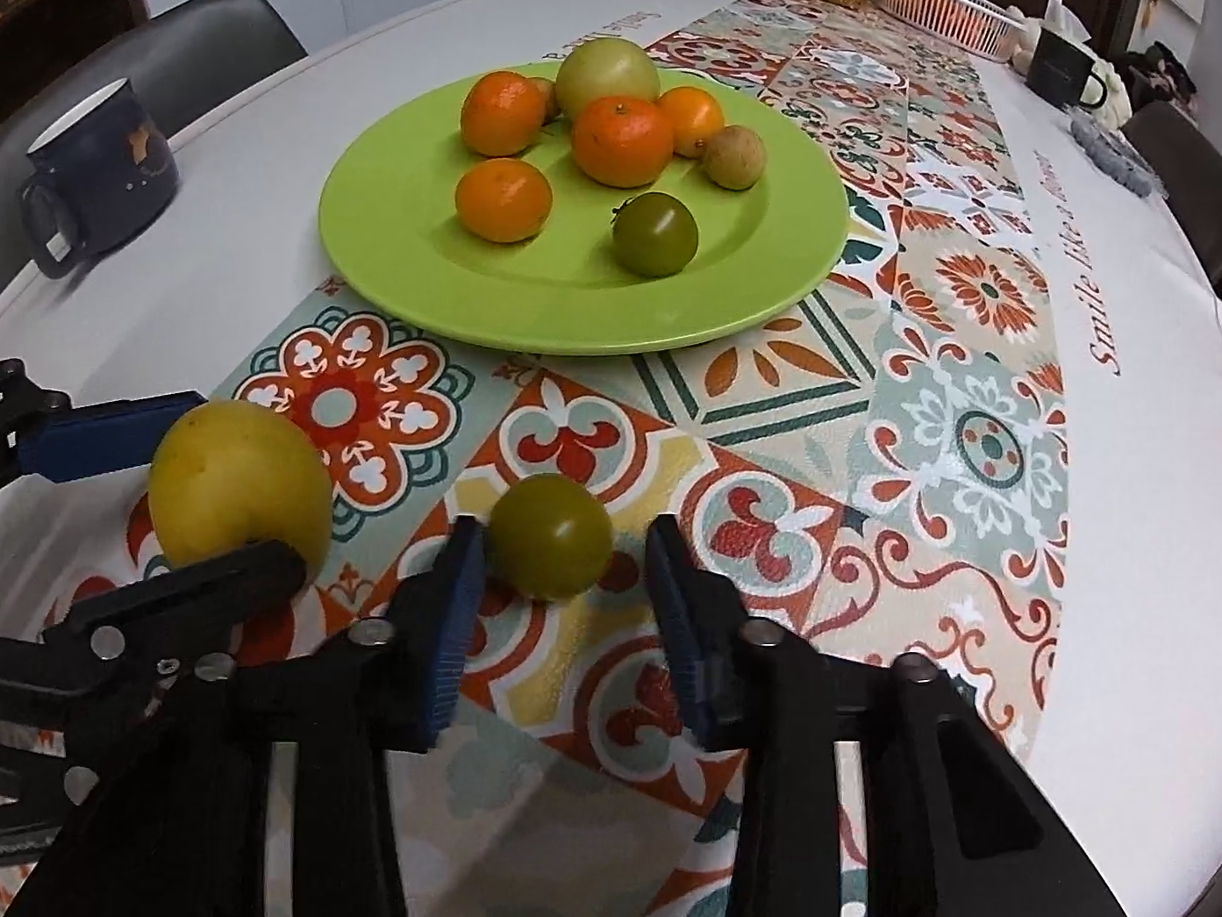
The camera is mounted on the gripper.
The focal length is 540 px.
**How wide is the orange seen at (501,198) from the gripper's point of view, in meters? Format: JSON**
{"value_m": 0.035}

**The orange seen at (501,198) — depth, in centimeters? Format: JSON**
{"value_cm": 18.1}

